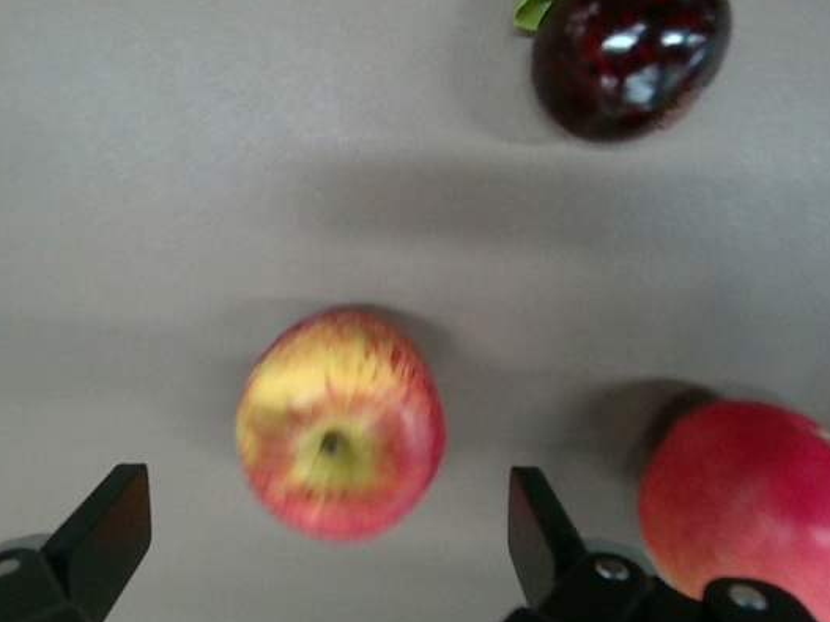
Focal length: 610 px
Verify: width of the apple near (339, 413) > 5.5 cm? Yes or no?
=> Yes.
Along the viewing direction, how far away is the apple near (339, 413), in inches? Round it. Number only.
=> 8
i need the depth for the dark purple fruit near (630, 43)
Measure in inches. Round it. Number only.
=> 7
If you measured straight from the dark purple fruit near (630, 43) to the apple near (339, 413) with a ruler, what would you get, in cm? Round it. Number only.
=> 15
